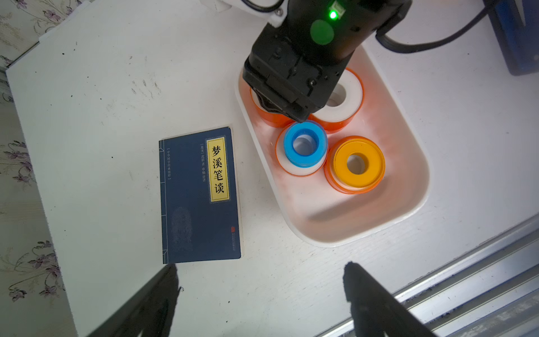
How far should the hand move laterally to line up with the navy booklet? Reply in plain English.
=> It comes to 103 mm to the left.
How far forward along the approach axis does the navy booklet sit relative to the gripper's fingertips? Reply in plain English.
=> 177 mm from the fingertips.
